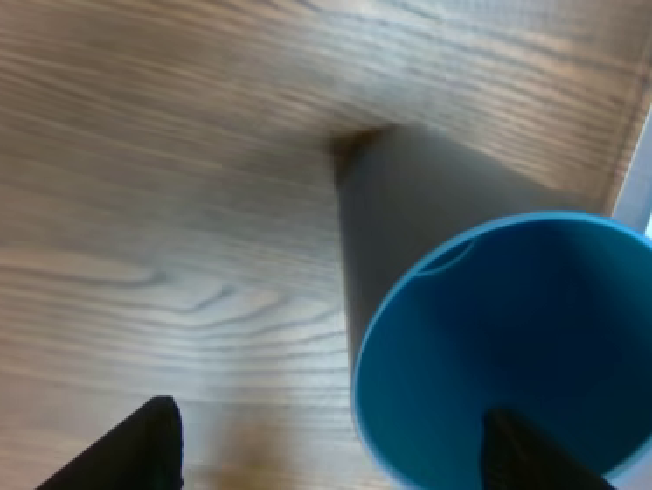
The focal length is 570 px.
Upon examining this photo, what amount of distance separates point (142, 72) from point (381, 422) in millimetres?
200

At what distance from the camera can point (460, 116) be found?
285 millimetres

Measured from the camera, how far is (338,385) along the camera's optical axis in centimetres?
34.2

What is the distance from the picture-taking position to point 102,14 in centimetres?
25.9

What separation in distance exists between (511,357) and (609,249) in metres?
0.061

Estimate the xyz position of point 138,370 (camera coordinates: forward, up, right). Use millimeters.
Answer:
(330, -71, -107)

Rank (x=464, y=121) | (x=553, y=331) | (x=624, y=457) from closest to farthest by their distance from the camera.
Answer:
(x=624, y=457)
(x=553, y=331)
(x=464, y=121)

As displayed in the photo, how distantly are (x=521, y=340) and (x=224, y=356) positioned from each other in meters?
0.179

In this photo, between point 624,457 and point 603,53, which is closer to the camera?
point 624,457

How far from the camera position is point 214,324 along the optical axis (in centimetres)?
32.2

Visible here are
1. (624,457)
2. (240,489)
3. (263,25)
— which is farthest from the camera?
(240,489)

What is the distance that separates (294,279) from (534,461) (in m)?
0.245

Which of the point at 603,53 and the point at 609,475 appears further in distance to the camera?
the point at 603,53

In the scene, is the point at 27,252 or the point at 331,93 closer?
the point at 331,93

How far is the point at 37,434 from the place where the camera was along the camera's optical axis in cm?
34.3

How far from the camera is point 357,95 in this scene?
279 millimetres

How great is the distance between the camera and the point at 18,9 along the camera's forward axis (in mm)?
257

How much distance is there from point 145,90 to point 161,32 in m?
0.028

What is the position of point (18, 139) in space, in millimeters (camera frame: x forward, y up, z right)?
(278, 52, -151)

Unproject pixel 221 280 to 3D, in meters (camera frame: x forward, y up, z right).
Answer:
(0.312, -0.019, -0.057)

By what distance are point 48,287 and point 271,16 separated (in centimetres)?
18.5

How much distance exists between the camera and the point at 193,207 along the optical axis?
296mm

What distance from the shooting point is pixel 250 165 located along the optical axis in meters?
0.289
